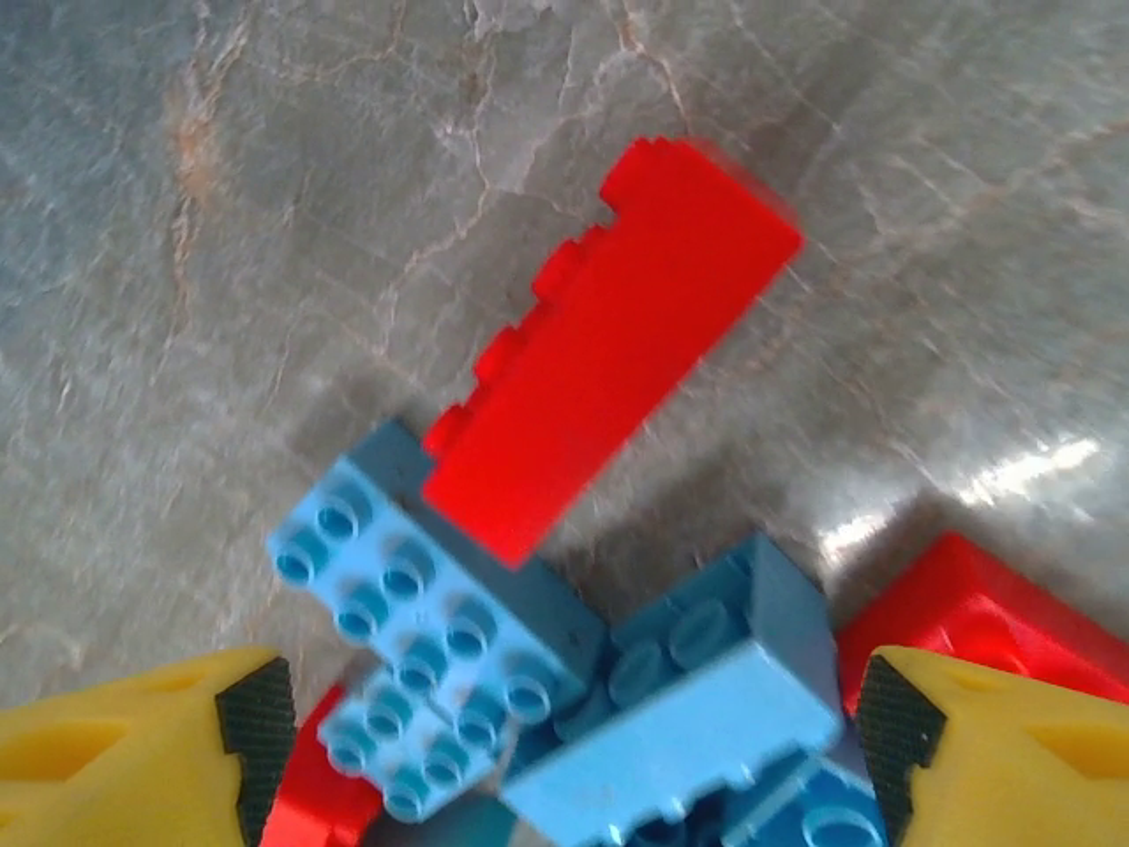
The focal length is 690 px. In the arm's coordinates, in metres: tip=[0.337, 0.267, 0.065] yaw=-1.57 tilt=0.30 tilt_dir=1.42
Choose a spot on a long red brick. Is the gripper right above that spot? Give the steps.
Long red brick: pixel (609, 344)
Spot straight below the gripper: (643, 509)
Gap right in the image ~ 0.000 m
Gap up in the image ~ 0.042 m
Image right, in the arm's axes = (cos(yaw), sin(yaw)) = (cos(-1.57), sin(-1.57)) = (0.001, -1.000)
Image up, in the arm's axes = (-sin(yaw), cos(yaw)) = (1.000, 0.001)
Move = gap right * image right + gap up * image up = 0.000 * (0.001, -1.000) + 0.042 * (1.000, 0.001) = (0.042, 0.000) m
New position = tip + move = (0.337, 0.267) + (0.042, 0.000) = (0.379, 0.267) m
Length of the move = sqrt(0.042**2 + 0.000**2) = 0.042 m
Lined up (within 0.02 m)? 0.042 >= 0.02, so no
